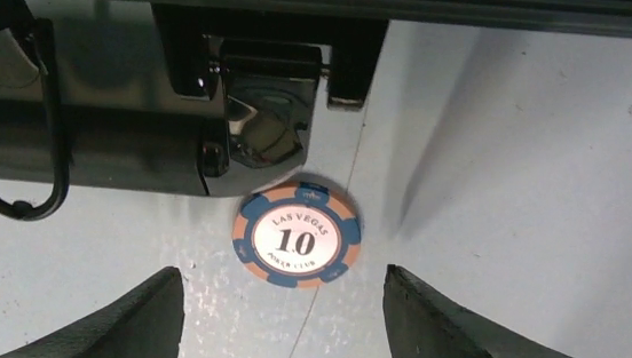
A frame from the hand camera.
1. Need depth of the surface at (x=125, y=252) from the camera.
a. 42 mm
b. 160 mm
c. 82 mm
b
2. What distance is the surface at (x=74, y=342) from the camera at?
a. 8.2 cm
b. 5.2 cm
a
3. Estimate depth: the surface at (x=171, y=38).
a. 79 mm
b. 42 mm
a
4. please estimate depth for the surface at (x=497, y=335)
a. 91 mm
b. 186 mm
a
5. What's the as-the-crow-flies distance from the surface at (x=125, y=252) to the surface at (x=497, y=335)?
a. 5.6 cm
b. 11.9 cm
b
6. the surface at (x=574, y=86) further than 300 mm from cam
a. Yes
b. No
b
